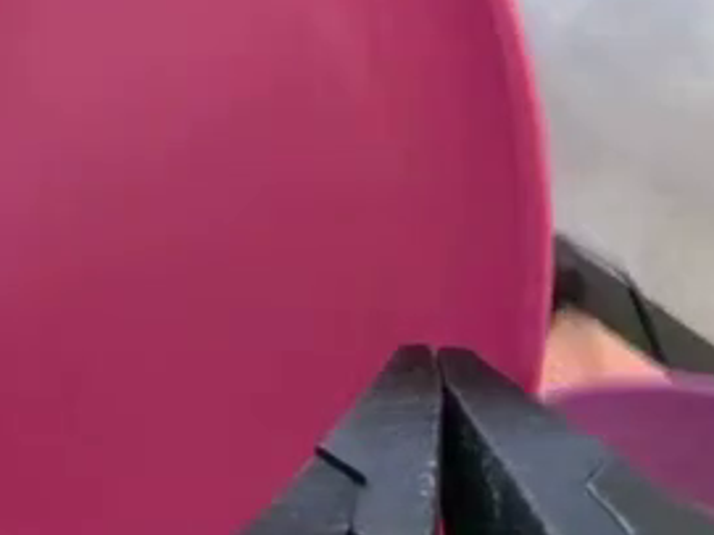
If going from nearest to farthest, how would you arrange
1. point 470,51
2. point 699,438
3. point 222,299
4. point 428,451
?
point 428,451 < point 470,51 < point 222,299 < point 699,438

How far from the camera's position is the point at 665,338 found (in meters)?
0.796

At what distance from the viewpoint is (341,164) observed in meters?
0.143

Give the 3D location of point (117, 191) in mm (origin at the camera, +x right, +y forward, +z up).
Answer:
(-48, 172, 15)

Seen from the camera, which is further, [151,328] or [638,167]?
[638,167]

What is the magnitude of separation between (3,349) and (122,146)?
0.057 metres

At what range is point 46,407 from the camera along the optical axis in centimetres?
18.5

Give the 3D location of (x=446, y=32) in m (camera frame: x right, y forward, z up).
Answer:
(0.013, 0.125, 0.035)

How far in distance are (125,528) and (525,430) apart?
116 mm

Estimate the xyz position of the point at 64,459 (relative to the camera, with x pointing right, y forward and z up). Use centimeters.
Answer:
(-6.1, 18.1, -4.0)

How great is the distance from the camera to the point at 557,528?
0.064 m

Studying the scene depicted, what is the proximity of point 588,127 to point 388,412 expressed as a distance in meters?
1.530

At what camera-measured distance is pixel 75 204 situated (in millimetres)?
178

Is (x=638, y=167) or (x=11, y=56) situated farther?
(x=638, y=167)

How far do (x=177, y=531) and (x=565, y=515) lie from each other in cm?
11.5

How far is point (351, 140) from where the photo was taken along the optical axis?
142mm

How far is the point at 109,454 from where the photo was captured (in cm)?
17.5

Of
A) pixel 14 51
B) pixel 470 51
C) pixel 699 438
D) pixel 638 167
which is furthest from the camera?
pixel 638 167

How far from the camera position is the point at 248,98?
0.153m

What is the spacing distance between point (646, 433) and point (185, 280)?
0.552ft

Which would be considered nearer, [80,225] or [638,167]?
[80,225]

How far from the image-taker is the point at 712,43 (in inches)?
62.26

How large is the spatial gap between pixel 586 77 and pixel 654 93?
0.127 metres
